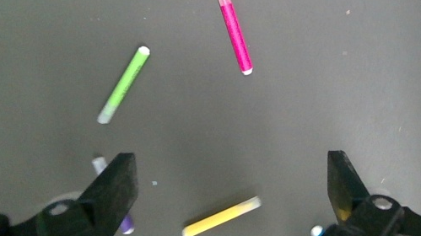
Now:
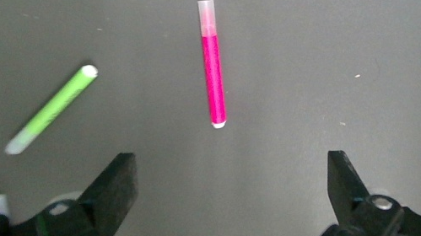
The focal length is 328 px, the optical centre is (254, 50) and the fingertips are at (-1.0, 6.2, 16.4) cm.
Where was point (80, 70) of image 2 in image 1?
[137, 51]
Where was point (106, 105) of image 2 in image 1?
[161, 75]
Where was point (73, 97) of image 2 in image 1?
[137, 72]
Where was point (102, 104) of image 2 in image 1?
[158, 74]
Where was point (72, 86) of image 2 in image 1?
[134, 64]
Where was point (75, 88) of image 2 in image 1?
[136, 66]
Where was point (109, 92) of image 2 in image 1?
[161, 64]
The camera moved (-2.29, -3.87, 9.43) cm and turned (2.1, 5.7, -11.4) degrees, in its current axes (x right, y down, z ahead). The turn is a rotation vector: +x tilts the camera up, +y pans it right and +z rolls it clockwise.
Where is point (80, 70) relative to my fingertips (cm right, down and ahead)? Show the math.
In image 1: (137, 51)
Lens distortion: small
Without the rotation = (137, 51) rotated by (-2.1, -5.7, 11.4) degrees = (100, 36)
Parallax in y = 36 - 70 = -34 px
Pixels from centre = 36 - 50 = -14 px
Depth = (focal length × move down - pixels from centre × move ahead) / parallax = (328 × (-3.87) - (-14) × 9.43) / (-34) = (-1269.36 - (-132.02)) / (-34) = -1137.34 / (-34) = 33.5 cm
Right of the camera = (x - centre x) × depth / focal length = (80 - 254) × 33.5 / 328 = -17.8 cm
Down from the camera = (y - centre y) × depth / focal length = (70 - 50) × 33.5 / 328 = 2.0 cm
Offset = (right, down, depth) - fingertips = (-17.8, 2.0, 33.5) - (-1.0, 6.2, 16.4) = (-16.8, -4.2, 17.1) cm
Between the fingers? no
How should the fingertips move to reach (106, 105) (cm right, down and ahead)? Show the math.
In image 1: (161, 75)
Lens distortion: small
Without the rotation = (161, 75) rotated by (-2.1, -5.7, 11.4) degrees = (120, 65)
Parallax in y = 65 - 105 = -40 px
Pixels from centre = 65 - 50 = 15 px
Depth = (focal length × move down - pixels from centre × move ahead) / parallax = (328 × (-3.87) - 15 × 9.43) / (-40) = (-1269.36 - 141.45) / (-40) = -1410.81 / (-40) = 35.3 cm
Right of the camera = (x - centre x) × depth / focal length = (106 - 254) × 35.3 / 328 = -15.9 cm
Down from the camera = (y - centre y) × depth / focal length = (105 - 50) × 35.3 / 328 = 5.9 cm
Offset = (right, down, depth) - fingertips = (-15.9, 5.9, 35.3) - (-1.0, 6.2, 16.4) = (-14.9, -0.3, 18.9) cm
Between the fingers? no
